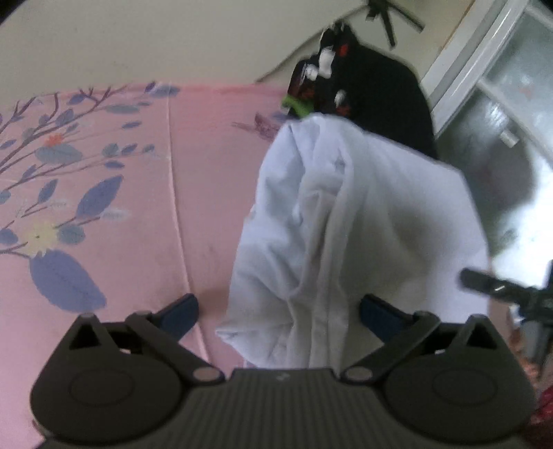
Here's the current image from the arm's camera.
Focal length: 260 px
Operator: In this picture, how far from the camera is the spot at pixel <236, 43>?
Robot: roughly 0.278 m
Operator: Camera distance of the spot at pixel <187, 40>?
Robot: roughly 0.246 m
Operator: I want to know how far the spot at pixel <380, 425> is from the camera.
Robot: roughly 0.041 m
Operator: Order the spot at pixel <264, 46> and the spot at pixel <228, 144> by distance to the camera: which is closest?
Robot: the spot at pixel <228, 144>
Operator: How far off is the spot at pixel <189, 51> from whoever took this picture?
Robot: roughly 0.260 m
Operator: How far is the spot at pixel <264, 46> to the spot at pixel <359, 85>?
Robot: roughly 0.153 m
